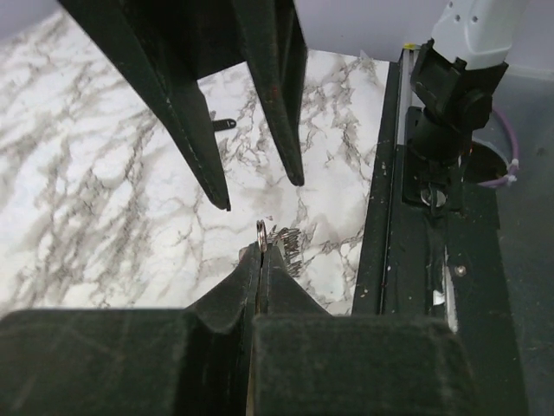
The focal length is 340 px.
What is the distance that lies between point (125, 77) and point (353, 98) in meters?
0.480

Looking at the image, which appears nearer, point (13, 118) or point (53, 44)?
point (13, 118)

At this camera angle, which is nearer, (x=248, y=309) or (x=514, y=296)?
(x=248, y=309)

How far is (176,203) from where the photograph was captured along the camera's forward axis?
0.405m

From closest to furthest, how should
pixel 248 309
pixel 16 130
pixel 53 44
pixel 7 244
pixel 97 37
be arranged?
pixel 248 309
pixel 97 37
pixel 7 244
pixel 16 130
pixel 53 44

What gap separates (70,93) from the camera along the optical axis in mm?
540

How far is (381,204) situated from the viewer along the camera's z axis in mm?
416

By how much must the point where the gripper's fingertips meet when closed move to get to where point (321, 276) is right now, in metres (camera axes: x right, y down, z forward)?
(0.050, 0.048, 0.201)

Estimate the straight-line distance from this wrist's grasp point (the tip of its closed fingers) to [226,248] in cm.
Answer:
22.6

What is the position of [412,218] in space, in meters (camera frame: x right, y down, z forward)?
(0.158, 0.008, 0.402)

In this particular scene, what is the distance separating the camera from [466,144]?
0.436 meters

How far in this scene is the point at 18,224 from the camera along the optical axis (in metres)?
0.379

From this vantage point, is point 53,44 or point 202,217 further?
point 53,44

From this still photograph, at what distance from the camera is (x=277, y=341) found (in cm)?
3.2

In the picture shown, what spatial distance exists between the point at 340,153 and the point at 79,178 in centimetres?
34.2

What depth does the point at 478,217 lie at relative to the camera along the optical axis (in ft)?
1.313

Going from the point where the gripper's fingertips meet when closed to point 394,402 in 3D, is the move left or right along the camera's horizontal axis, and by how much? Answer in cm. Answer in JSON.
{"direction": "right", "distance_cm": 1.6}

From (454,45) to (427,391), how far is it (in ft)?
1.273

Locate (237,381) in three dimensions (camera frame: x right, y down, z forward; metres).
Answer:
(-0.008, 0.031, 0.061)

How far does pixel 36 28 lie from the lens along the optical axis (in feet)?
2.216

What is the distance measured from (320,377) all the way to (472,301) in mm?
365

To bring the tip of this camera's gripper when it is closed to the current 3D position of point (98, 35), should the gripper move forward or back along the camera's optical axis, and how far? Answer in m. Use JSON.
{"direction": "back", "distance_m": 0.030}

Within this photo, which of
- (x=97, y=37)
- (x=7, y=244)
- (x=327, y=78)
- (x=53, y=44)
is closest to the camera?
(x=97, y=37)

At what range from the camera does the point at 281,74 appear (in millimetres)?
141

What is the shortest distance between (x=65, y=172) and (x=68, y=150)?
0.044m

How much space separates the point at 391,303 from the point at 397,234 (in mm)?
87

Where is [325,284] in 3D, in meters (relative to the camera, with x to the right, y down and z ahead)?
(0.047, 0.074, 0.345)
